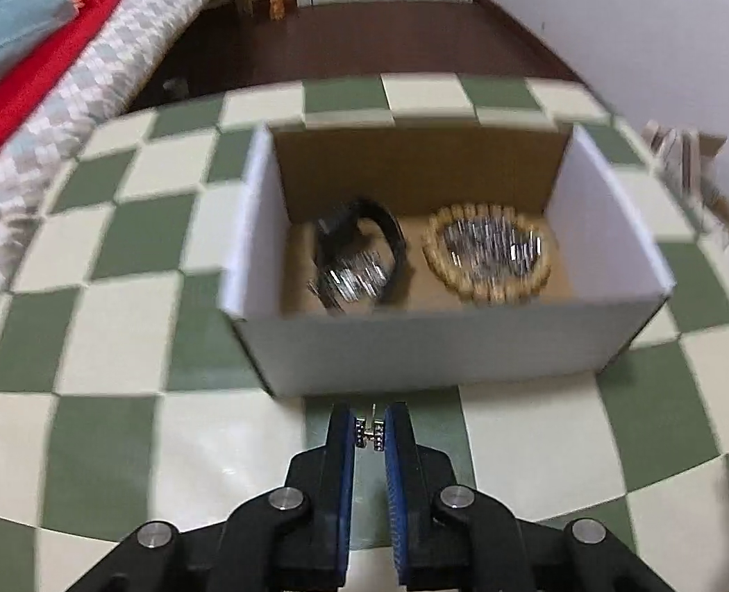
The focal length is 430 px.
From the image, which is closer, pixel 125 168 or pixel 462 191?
pixel 462 191

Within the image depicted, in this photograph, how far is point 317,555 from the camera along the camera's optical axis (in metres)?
0.062

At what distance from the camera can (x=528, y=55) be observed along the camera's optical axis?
4.844ft

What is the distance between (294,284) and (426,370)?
0.092m

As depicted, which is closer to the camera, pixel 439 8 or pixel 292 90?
pixel 292 90

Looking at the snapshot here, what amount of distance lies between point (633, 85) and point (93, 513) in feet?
4.595

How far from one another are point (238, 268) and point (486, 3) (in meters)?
2.331

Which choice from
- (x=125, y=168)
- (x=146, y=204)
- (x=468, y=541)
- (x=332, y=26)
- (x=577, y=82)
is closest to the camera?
(x=468, y=541)

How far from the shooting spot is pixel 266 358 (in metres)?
0.169

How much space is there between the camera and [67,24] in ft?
1.782

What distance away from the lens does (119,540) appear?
6.10 inches

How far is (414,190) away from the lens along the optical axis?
9.89 inches

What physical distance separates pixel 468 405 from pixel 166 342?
0.541 ft

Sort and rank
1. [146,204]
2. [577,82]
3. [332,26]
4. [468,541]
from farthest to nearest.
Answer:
[332,26] > [577,82] > [146,204] > [468,541]

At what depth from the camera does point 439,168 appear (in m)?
0.239

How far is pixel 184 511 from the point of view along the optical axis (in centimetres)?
16.7

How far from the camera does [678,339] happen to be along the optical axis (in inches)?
8.41

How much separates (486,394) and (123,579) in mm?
182

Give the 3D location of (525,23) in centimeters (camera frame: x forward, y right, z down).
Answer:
(148.2, 69.6, -118.7)

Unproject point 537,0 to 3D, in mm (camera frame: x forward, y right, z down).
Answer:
(1317, 700, -1204)

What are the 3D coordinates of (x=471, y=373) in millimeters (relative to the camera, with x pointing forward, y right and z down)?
(192, 50, 36)

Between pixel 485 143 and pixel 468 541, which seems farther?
pixel 485 143

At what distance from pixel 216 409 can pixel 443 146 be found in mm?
186
